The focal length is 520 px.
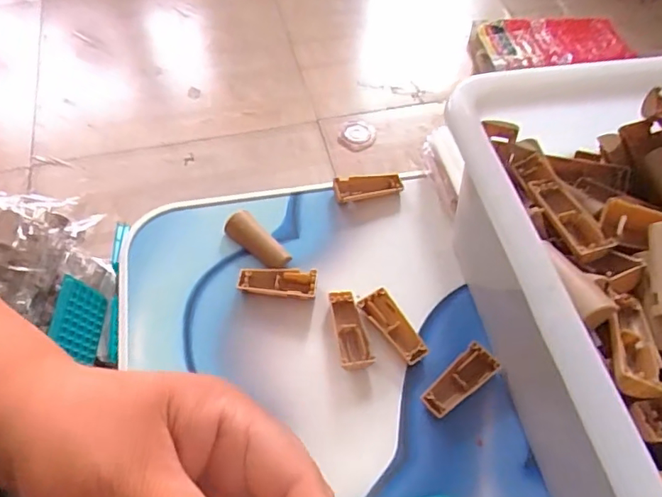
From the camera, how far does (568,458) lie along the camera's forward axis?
11.04 inches

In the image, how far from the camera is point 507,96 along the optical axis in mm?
283

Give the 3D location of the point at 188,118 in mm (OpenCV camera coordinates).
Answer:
(-322, -292, 1177)

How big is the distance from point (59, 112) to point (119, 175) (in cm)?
25.2

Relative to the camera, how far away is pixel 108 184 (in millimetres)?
1073

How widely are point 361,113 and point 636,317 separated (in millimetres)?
1039

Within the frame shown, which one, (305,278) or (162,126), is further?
(162,126)

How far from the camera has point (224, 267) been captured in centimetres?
34.6

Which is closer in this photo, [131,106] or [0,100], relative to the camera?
[131,106]

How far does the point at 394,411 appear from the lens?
0.30 metres

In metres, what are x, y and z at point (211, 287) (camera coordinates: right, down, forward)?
(-0.077, 0.025, 0.334)

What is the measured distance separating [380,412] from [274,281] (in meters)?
0.10

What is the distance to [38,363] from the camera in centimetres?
19.6

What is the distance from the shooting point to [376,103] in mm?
1267

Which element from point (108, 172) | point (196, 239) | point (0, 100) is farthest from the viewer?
point (0, 100)

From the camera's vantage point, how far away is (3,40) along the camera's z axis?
4.706 feet

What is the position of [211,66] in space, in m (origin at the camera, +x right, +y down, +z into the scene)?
(-0.306, -0.466, 1.336)

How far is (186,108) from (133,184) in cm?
23.0

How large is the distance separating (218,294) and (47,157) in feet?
2.98

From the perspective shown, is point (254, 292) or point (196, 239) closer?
point (254, 292)

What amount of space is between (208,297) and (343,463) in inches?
5.09

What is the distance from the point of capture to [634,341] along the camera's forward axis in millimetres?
224

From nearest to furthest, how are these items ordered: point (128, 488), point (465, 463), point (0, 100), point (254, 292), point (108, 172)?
point (128, 488) < point (465, 463) < point (254, 292) < point (108, 172) < point (0, 100)
